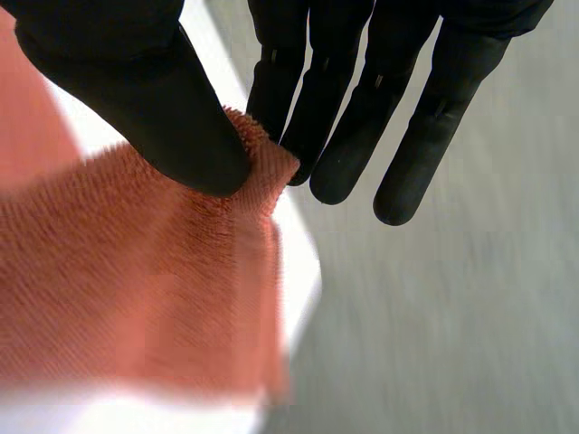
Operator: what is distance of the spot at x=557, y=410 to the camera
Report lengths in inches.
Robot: I'd say 23.6 inches.
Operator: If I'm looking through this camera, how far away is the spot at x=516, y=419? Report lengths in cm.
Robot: 62.4 centimetres.
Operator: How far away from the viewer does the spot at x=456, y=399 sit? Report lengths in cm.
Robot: 64.8 centimetres from the camera.
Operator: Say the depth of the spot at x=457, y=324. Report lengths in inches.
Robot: 24.2 inches from the camera.
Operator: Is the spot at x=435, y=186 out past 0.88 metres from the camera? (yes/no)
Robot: no
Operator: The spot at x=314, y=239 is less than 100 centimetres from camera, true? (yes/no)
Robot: yes
